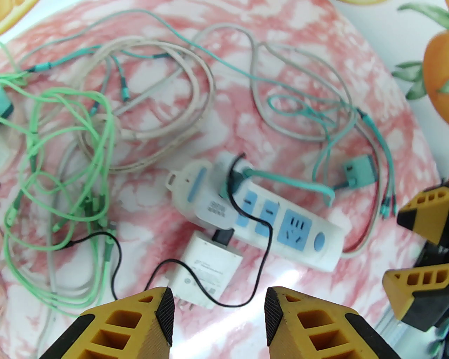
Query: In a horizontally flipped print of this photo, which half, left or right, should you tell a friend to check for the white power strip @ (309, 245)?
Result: Left
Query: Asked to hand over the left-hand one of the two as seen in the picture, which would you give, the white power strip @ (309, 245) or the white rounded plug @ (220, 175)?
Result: The white rounded plug
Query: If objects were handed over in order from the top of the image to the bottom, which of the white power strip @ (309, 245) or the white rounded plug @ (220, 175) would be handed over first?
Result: The white rounded plug
